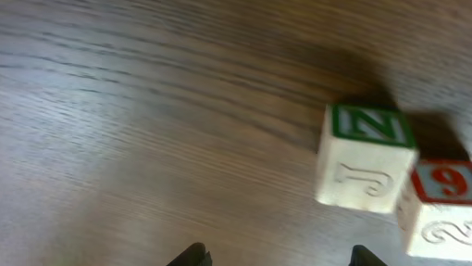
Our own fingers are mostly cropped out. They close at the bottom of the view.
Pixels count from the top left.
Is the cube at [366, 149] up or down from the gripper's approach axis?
It's up.
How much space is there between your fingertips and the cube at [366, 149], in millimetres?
Distance is 47 millimetres.
